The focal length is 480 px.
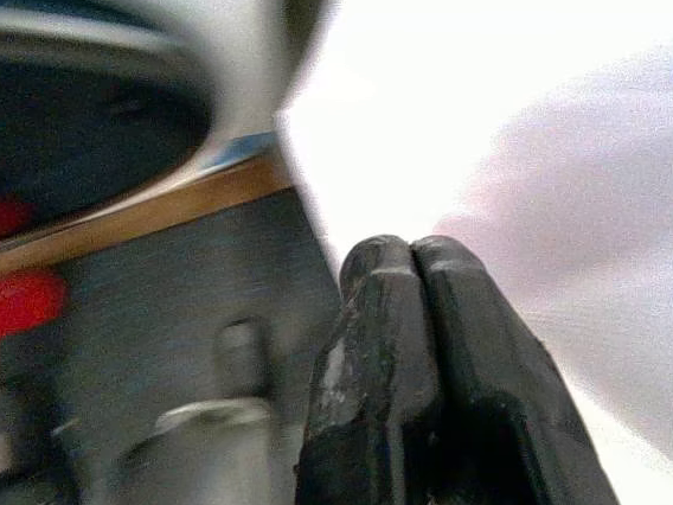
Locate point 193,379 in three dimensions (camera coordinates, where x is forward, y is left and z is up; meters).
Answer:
(0.647, 0.197, -0.176)

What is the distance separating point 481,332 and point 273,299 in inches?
23.62

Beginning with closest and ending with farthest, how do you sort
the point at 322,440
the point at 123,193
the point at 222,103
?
the point at 322,440
the point at 222,103
the point at 123,193

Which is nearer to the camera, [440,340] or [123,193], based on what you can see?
[440,340]

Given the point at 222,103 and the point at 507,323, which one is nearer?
the point at 507,323

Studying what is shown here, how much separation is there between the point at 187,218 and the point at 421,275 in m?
0.629

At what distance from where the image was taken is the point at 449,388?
6.2 centimetres

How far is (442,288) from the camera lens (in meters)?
0.071

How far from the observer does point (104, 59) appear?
231 millimetres

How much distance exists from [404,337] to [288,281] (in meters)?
0.595

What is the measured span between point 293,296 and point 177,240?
7.13 inches

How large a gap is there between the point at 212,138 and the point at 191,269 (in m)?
0.258

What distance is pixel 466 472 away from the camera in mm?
61

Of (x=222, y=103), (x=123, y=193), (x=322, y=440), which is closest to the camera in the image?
(x=322, y=440)

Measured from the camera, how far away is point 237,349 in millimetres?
633

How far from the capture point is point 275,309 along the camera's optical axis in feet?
2.138

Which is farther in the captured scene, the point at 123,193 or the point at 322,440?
the point at 123,193

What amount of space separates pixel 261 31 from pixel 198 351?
18.46 inches

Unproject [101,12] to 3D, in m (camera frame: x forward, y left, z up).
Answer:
(0.209, 0.106, 0.108)

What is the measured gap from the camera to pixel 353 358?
6.1cm

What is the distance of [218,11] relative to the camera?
25.7 centimetres

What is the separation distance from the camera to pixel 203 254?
653 mm

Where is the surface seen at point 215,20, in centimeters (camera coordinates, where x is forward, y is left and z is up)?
(26.2, 6.8, 13.0)
